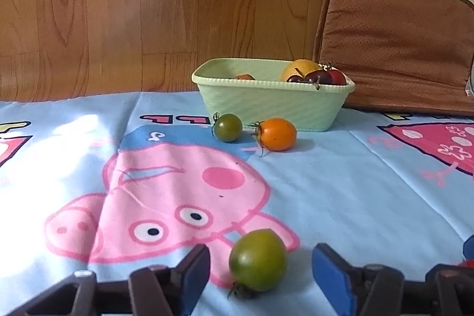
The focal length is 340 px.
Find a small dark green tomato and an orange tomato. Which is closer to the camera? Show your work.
Small dark green tomato: at (256, 261), depth: about 13.8 cm
Orange tomato: at (274, 133), depth: about 29.5 cm
Compare the depths: 13.8 < 29.5
Answer: small dark green tomato
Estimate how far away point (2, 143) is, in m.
0.282
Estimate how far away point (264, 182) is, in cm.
25.5
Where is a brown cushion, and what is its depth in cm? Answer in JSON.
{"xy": [403, 37], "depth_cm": 54.8}
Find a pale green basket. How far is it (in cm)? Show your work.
Pixel: (312, 109)
Edges: (197, 85), (344, 101)
Size in pixels = sqrt((344 - 197)^2 + (101 - 85)^2) = 148 px
Real size: about 15.1 cm
Depth = focal length * real size / size in pixels = 340 * 15.1 / 148 = 34.7 cm
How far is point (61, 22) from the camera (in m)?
0.420
